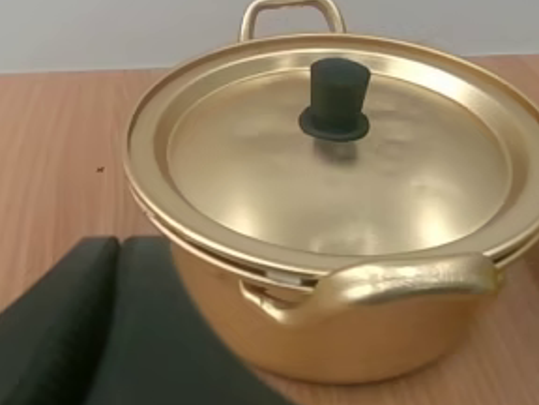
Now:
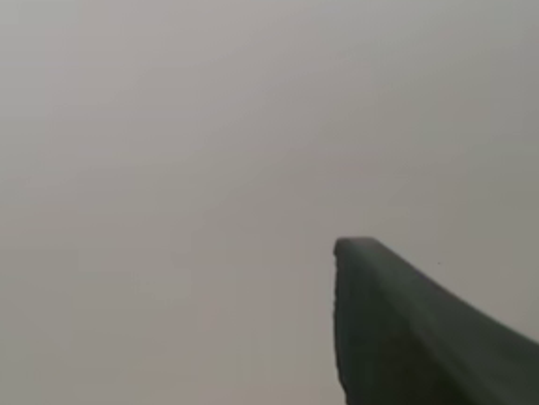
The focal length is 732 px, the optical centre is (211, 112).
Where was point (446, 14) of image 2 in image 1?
out of view
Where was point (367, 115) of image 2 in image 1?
out of view
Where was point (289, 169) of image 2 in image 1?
out of view
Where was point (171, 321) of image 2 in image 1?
out of view
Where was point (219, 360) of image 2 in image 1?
out of view
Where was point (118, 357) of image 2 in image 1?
out of view
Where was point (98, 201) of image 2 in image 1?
out of view
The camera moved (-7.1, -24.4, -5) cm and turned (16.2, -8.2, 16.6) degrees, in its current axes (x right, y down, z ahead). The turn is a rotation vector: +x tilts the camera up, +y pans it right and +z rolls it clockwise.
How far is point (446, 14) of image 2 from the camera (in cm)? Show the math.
Same point in image 1: out of view, so can't triangulate
Estimated depth ≈ 42.4 cm
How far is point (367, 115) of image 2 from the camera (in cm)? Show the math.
Same point in image 1: out of view, so can't triangulate
Estimated depth ≈ 43.8 cm
